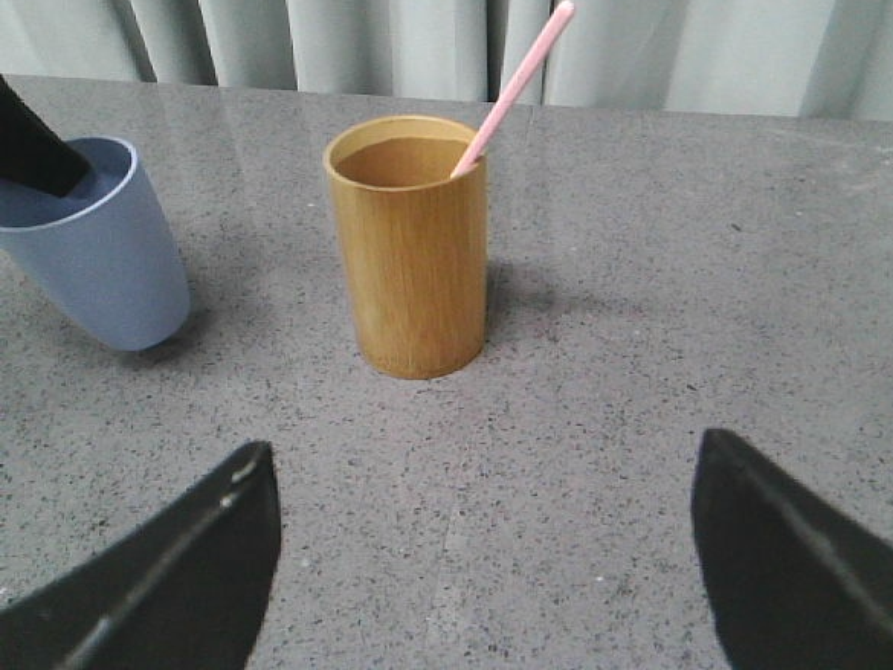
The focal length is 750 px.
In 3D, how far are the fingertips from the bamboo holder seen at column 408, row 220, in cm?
25.3 centimetres

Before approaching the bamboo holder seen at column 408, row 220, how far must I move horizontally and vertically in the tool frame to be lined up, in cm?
left: 4.1 centimetres, down: 2.6 centimetres

